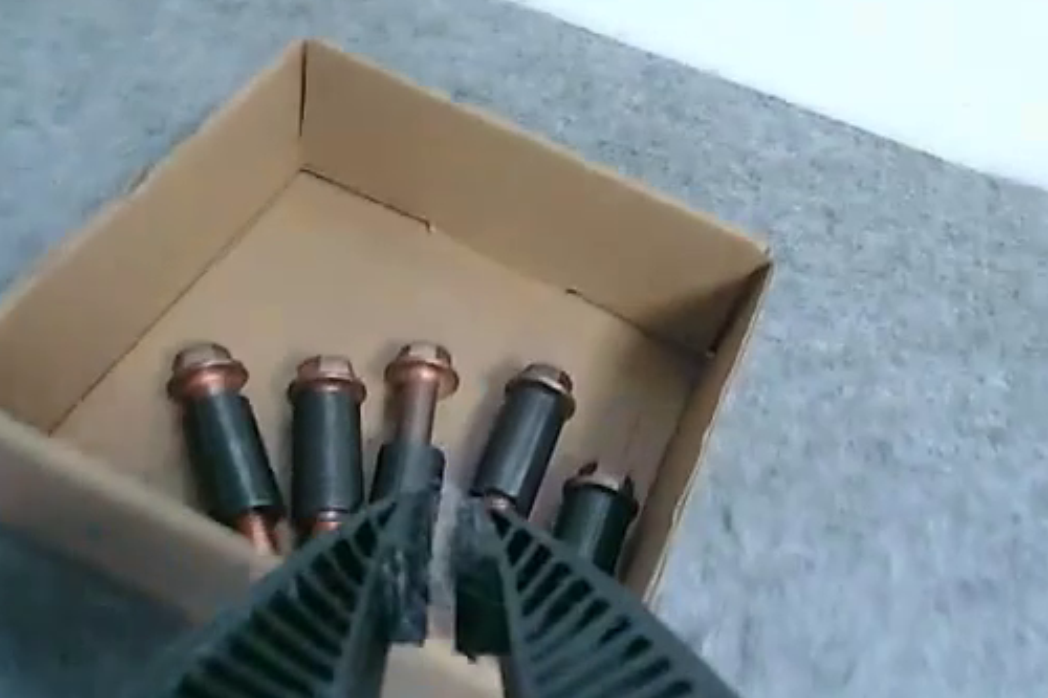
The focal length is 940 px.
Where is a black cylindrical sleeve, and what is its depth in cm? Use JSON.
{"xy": [323, 455], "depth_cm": 23.7}
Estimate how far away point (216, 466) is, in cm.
23.2
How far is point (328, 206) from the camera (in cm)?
30.9
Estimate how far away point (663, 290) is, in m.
0.288
